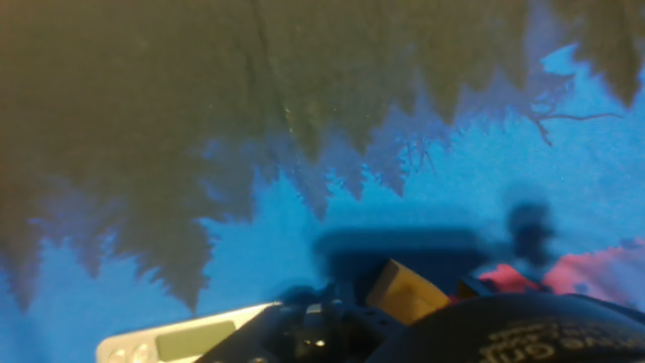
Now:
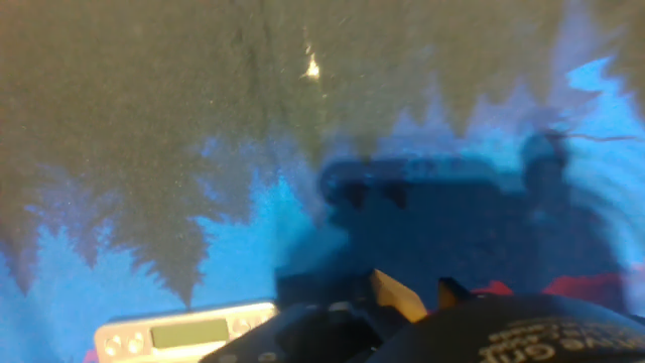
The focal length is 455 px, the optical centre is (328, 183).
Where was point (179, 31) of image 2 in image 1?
[180, 42]
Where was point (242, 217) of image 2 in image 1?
[245, 215]
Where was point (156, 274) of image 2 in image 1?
[161, 281]
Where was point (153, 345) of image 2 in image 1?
[159, 355]
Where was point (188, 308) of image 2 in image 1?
[194, 314]
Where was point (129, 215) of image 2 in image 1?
[133, 221]
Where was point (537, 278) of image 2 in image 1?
[540, 259]
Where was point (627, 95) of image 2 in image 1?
[598, 75]
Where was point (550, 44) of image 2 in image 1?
[521, 35]
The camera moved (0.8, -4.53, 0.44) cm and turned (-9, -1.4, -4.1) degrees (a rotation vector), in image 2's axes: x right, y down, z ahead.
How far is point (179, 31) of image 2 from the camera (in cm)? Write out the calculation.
Same point in image 1: (180, 42)
Lens distortion: small
With the camera's turn undone = (180, 42) rotated by (9, 1.4, 4.1) degrees = (197, -50)
Shift in y = -50 - 31 = -81 px
Pixels from centre = -50 - 183 = -233 px
Depth = (focal length * move down - pixels from centre * move ahead) / shift = (455 * (-4.53) - (-233) * 0.44) / (-81) = (-2061.15 - (-102.52)) / (-81) = -1958.63 / (-81) = 24.2 cm
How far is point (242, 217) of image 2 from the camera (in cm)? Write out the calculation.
Same point in image 1: (245, 215)
Lens distortion: small
With the camera's turn undone = (245, 215) rotated by (9, 1.4, 4.1) degrees = (257, 138)
Shift in y = 138 - 217 = -79 px
Pixels from centre = 138 - 183 = -45 px
Depth = (focal length * move down - pixels from centre * move ahead) / shift = (455 * (-4.53) - (-45) * 0.44) / (-79) = (-2061.15 - (-19.8)) / (-79) = -2041.35 / (-79) = 25.8 cm
